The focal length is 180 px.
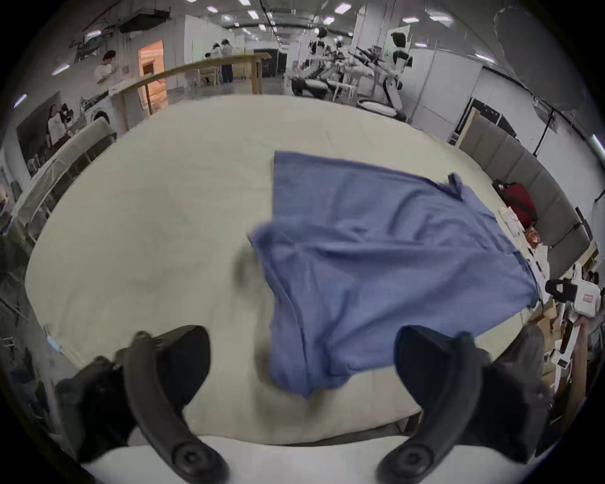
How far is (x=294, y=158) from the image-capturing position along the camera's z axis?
0.991ft

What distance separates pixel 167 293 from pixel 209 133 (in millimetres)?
407

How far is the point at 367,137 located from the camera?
0.45 metres

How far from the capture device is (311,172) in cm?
28.3

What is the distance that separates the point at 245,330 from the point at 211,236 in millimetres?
110

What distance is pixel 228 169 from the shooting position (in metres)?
0.27

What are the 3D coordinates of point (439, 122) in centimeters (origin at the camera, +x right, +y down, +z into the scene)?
(215.3, -189.2, 184.0)

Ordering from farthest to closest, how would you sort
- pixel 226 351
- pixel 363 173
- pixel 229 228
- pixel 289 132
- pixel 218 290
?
pixel 289 132
pixel 363 173
pixel 229 228
pixel 218 290
pixel 226 351

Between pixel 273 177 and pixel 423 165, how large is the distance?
440 millimetres

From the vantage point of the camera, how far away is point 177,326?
12.7cm

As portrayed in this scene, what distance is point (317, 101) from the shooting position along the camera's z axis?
71.2cm

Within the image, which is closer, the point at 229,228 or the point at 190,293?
the point at 190,293

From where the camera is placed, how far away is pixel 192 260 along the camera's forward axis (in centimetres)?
16.6

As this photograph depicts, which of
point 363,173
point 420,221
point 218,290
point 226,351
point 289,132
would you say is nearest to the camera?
point 226,351

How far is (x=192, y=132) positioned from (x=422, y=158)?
2.278 ft

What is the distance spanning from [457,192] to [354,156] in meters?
0.31

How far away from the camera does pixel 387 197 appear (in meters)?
0.25

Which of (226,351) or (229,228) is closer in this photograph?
(226,351)

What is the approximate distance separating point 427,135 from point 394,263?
3.718ft

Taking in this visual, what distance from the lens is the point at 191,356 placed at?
61 millimetres

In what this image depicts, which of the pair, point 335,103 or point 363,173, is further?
point 335,103

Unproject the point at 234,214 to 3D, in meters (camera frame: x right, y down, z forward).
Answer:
(-0.085, -0.035, 0.210)

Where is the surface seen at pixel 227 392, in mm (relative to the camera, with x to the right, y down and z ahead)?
(-63, 126, 107)
